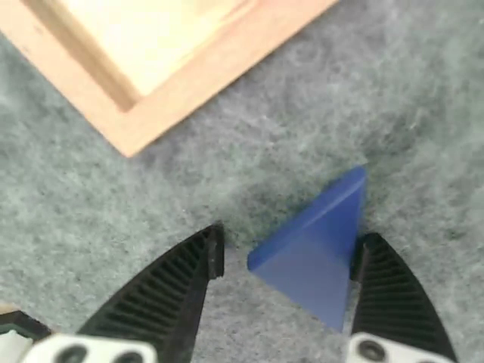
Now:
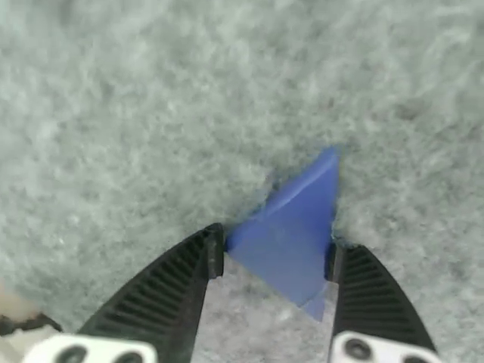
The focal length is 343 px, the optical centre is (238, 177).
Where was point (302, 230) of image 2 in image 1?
hidden
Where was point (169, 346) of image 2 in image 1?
on the gripper
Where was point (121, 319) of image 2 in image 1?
on the gripper
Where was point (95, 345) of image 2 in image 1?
on the gripper
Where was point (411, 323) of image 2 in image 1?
on the gripper
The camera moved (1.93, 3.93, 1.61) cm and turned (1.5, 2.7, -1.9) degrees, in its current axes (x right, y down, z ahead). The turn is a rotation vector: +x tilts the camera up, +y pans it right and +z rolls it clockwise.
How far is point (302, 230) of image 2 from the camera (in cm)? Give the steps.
In image 1: hidden, so can't triangulate
Estimated depth ≈ 11.5 cm
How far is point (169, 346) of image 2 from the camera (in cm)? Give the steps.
In image 1: it moves with the camera, so can't triangulate
Estimated depth ≈ 7.7 cm
